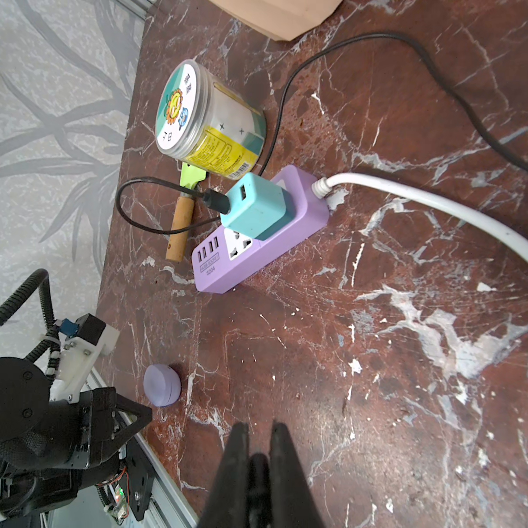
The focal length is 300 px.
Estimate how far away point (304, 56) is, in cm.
29.1
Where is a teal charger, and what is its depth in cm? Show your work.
Pixel: (256, 205)
Endpoints: (226, 194), (288, 223)
Size in the image = √((288 - 226)² + (223 - 194)²) = 68 px
Real size ≈ 5.2 cm
Distance from the camera = focal length × real size / size in the image = 300 × 5.2 / 68 = 22.9 cm
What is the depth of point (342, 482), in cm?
21.7
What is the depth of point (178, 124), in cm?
27.6
